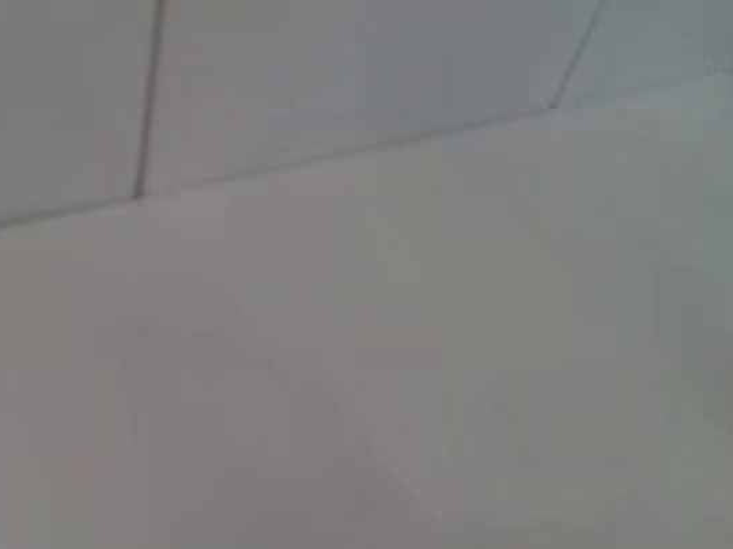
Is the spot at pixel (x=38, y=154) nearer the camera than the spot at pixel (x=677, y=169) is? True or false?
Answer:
true
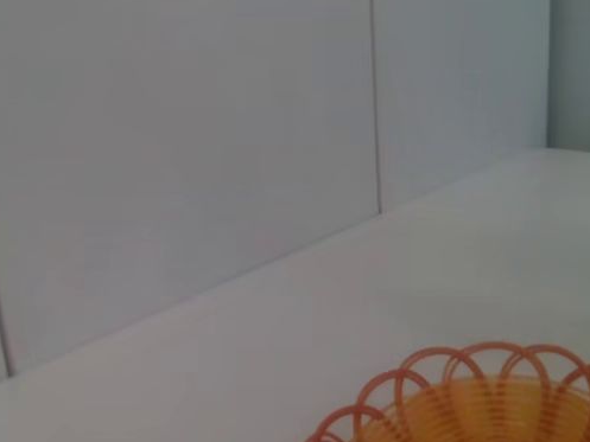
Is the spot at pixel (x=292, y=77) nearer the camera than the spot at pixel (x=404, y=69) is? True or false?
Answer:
true
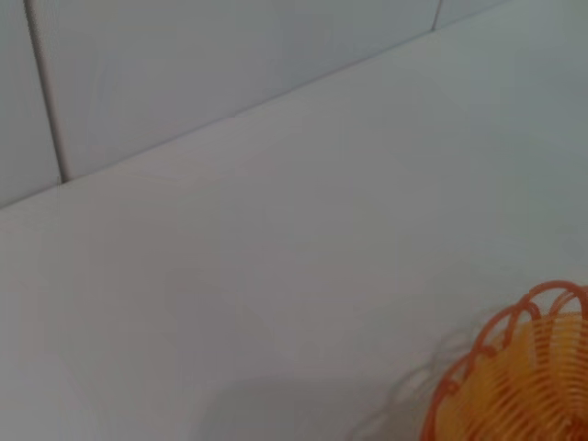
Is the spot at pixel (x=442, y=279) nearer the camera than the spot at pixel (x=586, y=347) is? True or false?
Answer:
false
